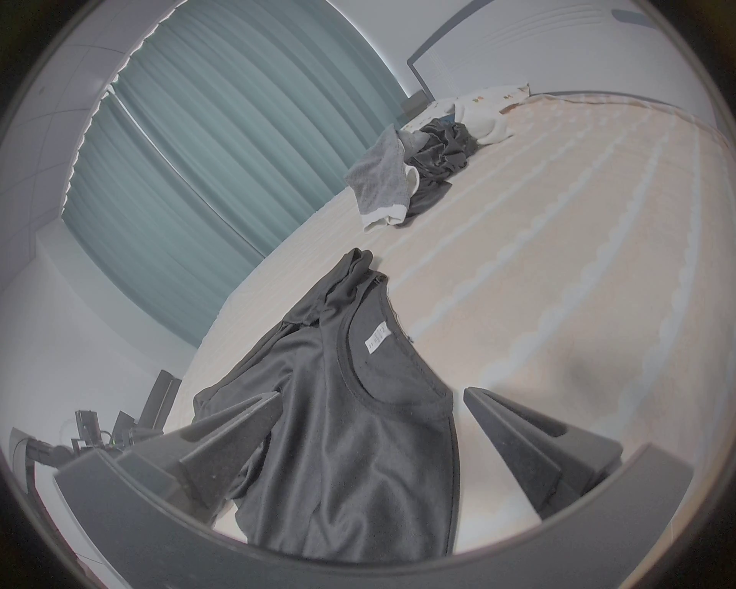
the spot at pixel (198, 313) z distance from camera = 1.75m
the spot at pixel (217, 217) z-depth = 1.32m
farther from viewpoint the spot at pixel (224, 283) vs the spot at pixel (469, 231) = the spot at pixel (224, 283)
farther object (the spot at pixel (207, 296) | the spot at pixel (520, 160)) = the spot at pixel (207, 296)
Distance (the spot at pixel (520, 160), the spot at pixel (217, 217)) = 1.87m
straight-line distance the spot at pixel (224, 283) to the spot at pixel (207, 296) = 0.29m
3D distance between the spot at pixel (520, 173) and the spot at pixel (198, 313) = 2.59m
